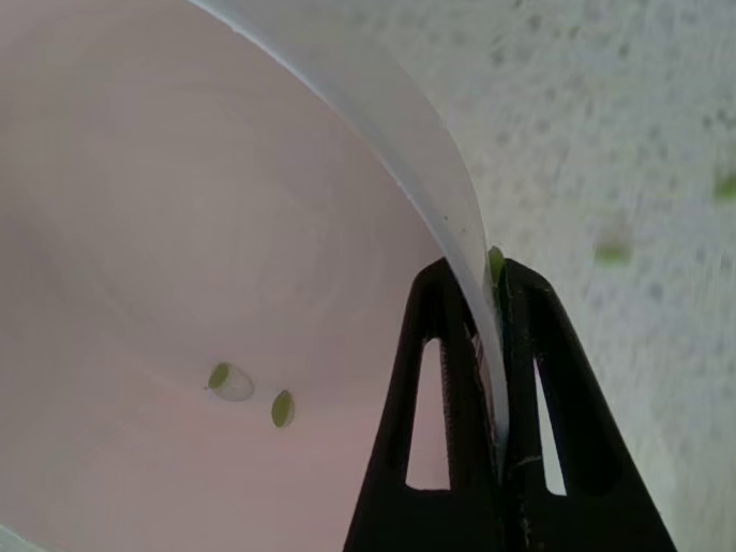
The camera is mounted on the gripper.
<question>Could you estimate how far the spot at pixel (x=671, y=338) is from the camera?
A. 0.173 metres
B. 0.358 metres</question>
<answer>A</answer>
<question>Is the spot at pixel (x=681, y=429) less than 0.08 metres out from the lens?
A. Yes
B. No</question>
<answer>B</answer>
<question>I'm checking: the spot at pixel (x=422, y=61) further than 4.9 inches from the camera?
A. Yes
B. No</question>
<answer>A</answer>
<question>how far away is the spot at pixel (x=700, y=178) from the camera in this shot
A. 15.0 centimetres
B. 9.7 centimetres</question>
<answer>A</answer>
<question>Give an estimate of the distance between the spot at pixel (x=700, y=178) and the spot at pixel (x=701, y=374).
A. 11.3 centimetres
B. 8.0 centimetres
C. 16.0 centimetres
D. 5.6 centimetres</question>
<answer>D</answer>
